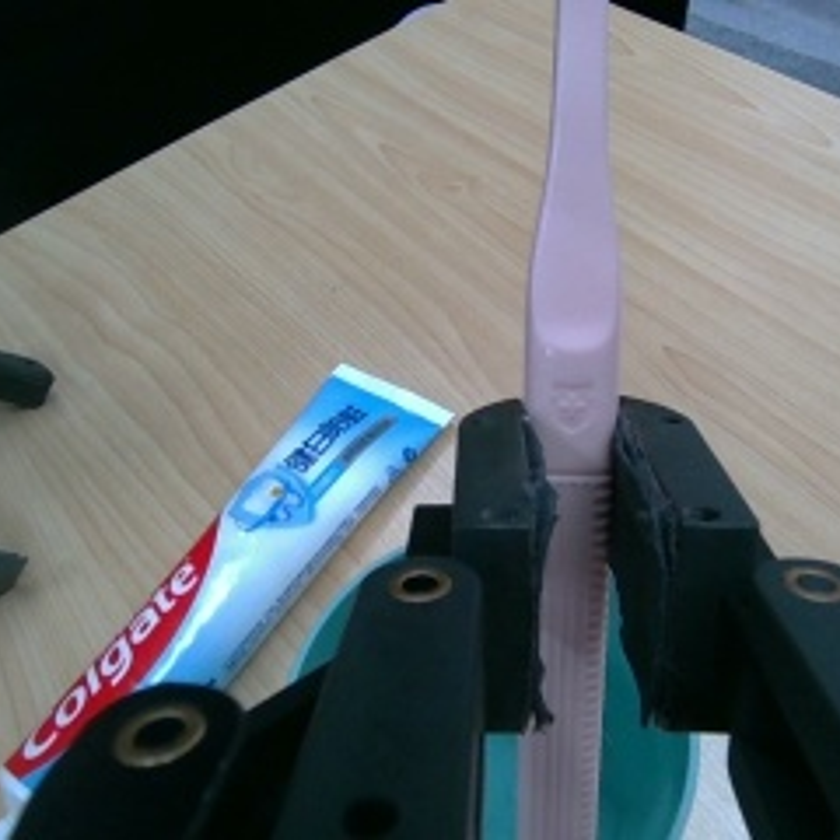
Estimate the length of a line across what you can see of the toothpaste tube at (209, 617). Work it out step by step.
Physical size ~ 3.9 cm
Opposite edges: (164, 579), (250, 651)
Size in pixels = sqrt((250 - 164)**2 + (651 - 579)**2) = 112 px
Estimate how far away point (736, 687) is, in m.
0.075
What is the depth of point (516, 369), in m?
0.336
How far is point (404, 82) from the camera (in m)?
0.475
